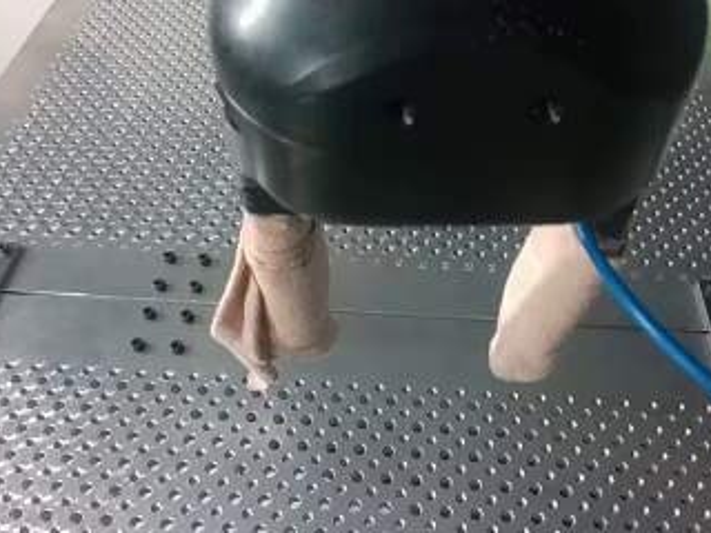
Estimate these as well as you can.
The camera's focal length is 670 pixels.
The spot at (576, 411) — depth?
~483 mm

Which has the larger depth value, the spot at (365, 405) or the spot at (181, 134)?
the spot at (181, 134)

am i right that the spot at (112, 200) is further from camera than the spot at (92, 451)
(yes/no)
yes

